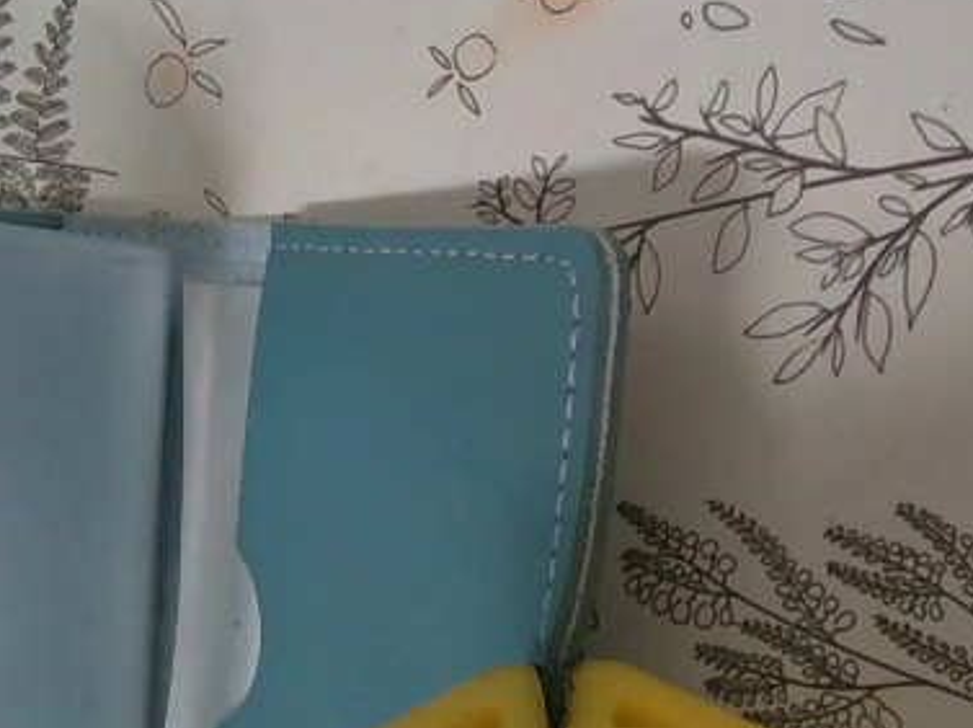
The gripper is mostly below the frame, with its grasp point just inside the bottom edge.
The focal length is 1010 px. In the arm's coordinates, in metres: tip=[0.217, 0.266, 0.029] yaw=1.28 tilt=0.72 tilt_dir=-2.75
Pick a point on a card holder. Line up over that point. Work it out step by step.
Card holder: pixel (406, 491)
Where the gripper would land: (627, 680)
Gap right in the picture ≈ -0.021 m
Gap up in the picture ≈ 0.020 m
Picture right, in the arm's axes = (cos(yaw), sin(yaw)) = (cos(1.28), sin(1.28)) = (0.287, 0.958)
Picture up, in the arm's axes = (-sin(yaw), cos(yaw)) = (-0.958, 0.287)
Move = gap right * picture right + gap up * picture up = -0.021 * (0.287, 0.958) + 0.020 * (-0.958, 0.287) = (-0.025, -0.014) m
New position = tip + move = (0.217, 0.266) + (-0.025, -0.014) = (0.192, 0.252) m
Length of the move = sqrt((-0.025)^2 + (-0.014)^2) = 0.029 m
Lined up before the move (within 0.02 m)? 0.029 >= 0.02, so no
